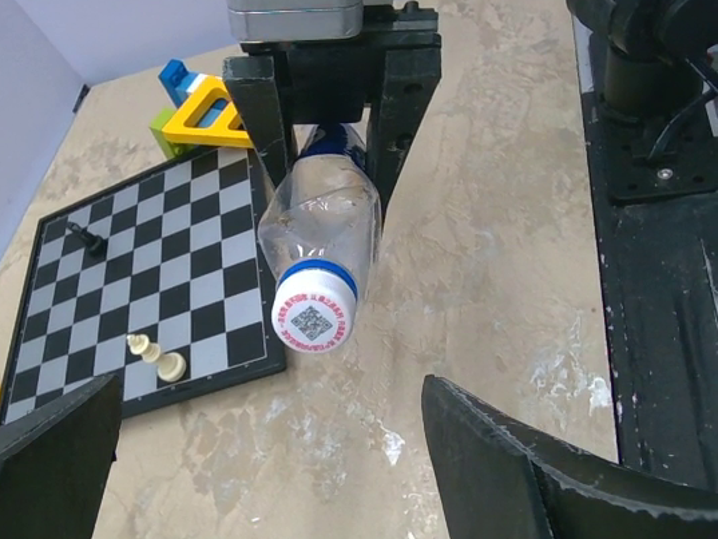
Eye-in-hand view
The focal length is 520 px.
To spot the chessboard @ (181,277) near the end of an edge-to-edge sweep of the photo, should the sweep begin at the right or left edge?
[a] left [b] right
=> [b] right
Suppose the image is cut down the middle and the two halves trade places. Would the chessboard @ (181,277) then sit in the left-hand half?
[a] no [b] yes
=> [a] no
